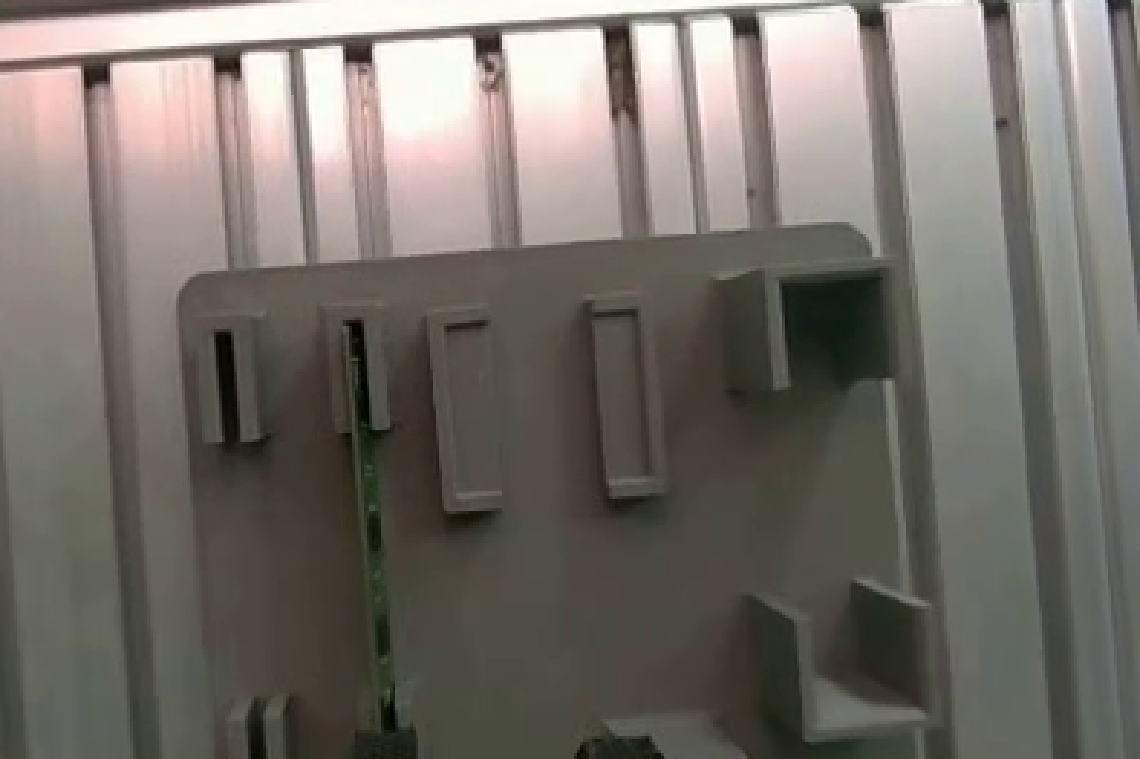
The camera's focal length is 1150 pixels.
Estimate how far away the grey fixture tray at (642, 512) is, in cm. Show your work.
Real size ≈ 20.3 cm
Edges: (211, 643), (899, 587)
Apparent size = √((899 - 211)² + (643 - 587)²) = 690 px
Distance = focal length · real size / apparent size = 1150 · 20.3 / 690 = 33.8 cm
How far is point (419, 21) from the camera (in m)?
0.347
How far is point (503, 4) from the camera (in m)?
0.348
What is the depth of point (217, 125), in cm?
34.7
